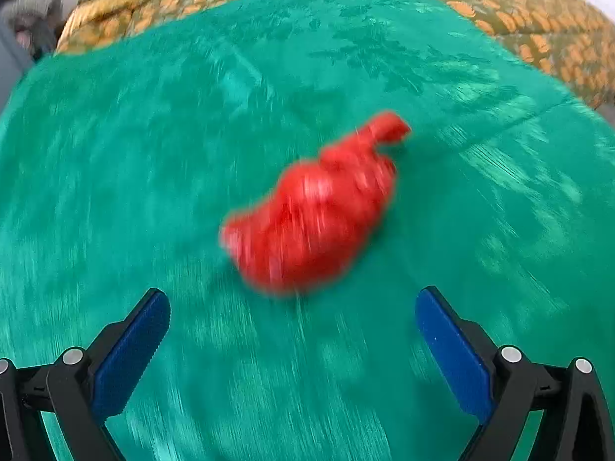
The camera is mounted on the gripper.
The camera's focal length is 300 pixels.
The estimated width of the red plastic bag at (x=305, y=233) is 4.9 cm.
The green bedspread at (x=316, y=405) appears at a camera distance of 10.6 cm.
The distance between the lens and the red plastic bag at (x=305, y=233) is 12.2 cm.
